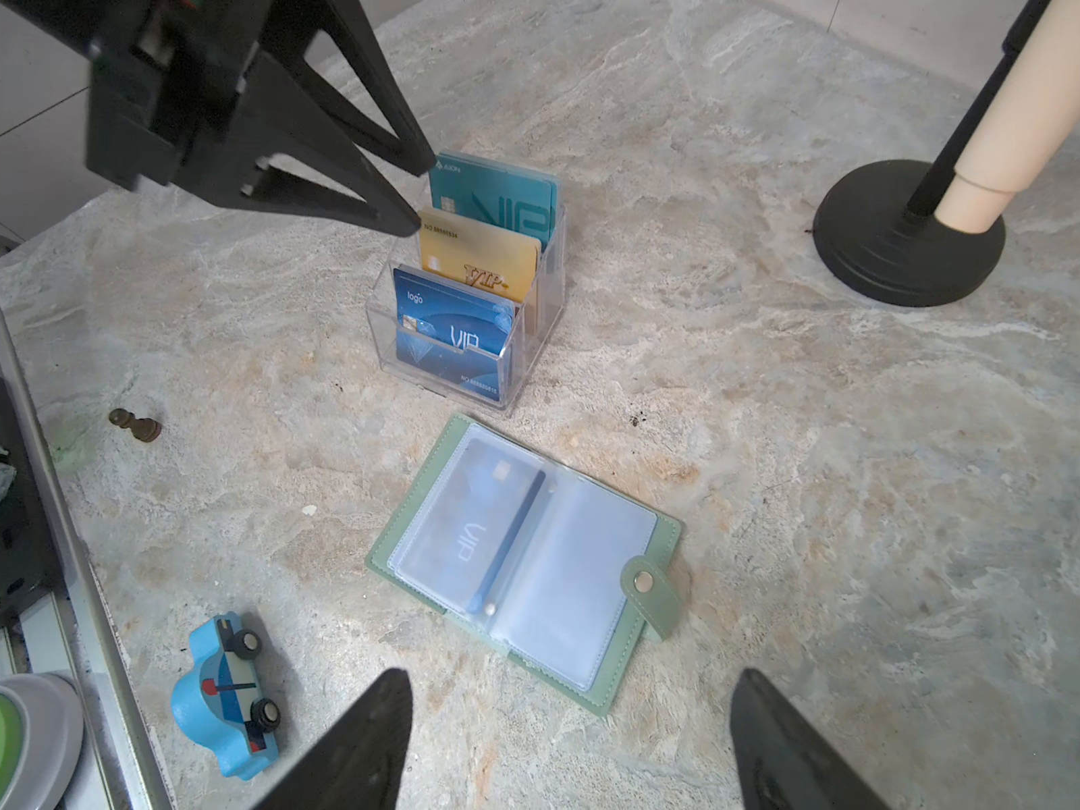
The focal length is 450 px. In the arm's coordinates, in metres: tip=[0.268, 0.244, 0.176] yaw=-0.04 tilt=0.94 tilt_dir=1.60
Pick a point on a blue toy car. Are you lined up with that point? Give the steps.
Blue toy car: at (223, 693)
Spot straight below the gripper: (587, 689)
Offset right in the picture ≈ -0.182 m
Offset up in the picture ≈ 0.000 m
Picture right, in the arm's axes = (cos(yaw), sin(yaw)) = (cos(-0.04), sin(-0.04)) = (0.999, -0.040)
Picture up, in the arm's axes = (-sin(yaw), cos(yaw)) = (0.040, 0.999)
Move = offset right × picture right + offset up × picture up = -0.182 × (0.999, -0.040) + 0.000 × (0.040, 0.999) = (-0.182, 0.007) m
New position = tip + move = (0.268, 0.244) + (-0.182, 0.007) = (0.086, 0.251) m
Length of the move = √((-0.182)² + 0.007²) = 0.182 m
Lined up (within 0.02 m)? 0.182 ≥ 0.02, so no
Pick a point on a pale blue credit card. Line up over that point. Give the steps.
Pale blue credit card: at (470, 527)
Spot straight below the gripper: (587, 689)
Offset right in the picture ≈ -0.065 m
Offset up in the picture ≈ 0.079 m
Picture right, in the arm's axes = (cos(yaw), sin(yaw)) = (cos(-0.04), sin(-0.04)) = (0.999, -0.040)
Picture up, in the arm's axes = (-sin(yaw), cos(yaw)) = (0.040, 0.999)
Move = offset right × picture right + offset up × picture up = -0.065 × (0.999, -0.040) + 0.079 × (0.040, 0.999) = (-0.062, 0.082) m
New position = tip + move = (0.268, 0.244) + (-0.062, 0.082) = (0.206, 0.326) m
Length of the move = √((-0.062)² + 0.082²) = 0.103 m
Lined up to begin with (within 0.02 m)? 0.103 ≥ 0.02, so no
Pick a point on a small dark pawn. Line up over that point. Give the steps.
Small dark pawn: at (136, 424)
Spot straight below the gripper: (587, 689)
Offset right in the picture ≈ -0.311 m
Offset up in the picture ≈ 0.158 m
Picture right, in the arm's axes = (cos(yaw), sin(yaw)) = (cos(-0.04), sin(-0.04)) = (0.999, -0.040)
Picture up, in the arm's axes = (-sin(yaw), cos(yaw)) = (0.040, 0.999)
Move = offset right × picture right + offset up × picture up = -0.311 × (0.999, -0.040) + 0.158 × (0.040, 0.999) = (-0.304, 0.170) m
New position = tip + move = (0.268, 0.244) + (-0.304, 0.170) = (-0.036, 0.414) m
Length of the move = √((-0.304)² + 0.170²) = 0.348 m
Lined up to begin with (within 0.02 m)? 0.348 ≥ 0.02, so no
